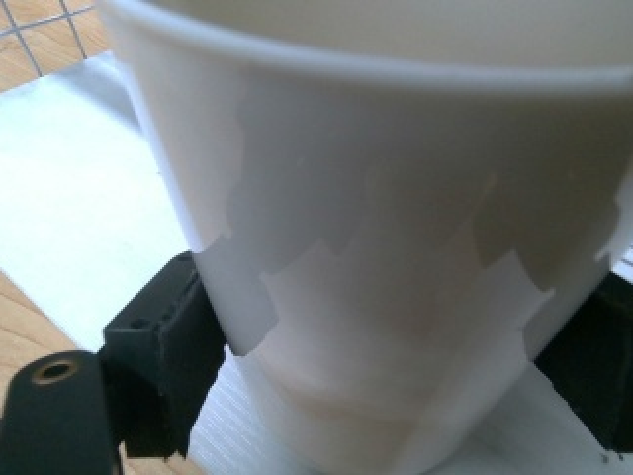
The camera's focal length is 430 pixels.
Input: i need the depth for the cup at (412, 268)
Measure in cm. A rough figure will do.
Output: roughly 4 centimeters
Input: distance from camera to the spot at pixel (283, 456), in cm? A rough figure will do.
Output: roughly 10 centimeters
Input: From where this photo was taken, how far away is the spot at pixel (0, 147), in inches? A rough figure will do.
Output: roughly 7 inches
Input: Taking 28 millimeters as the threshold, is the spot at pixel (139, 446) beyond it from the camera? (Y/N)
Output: Y
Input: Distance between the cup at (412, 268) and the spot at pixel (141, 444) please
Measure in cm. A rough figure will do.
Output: roughly 5 centimeters
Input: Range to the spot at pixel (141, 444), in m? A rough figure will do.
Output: roughly 0.07 meters
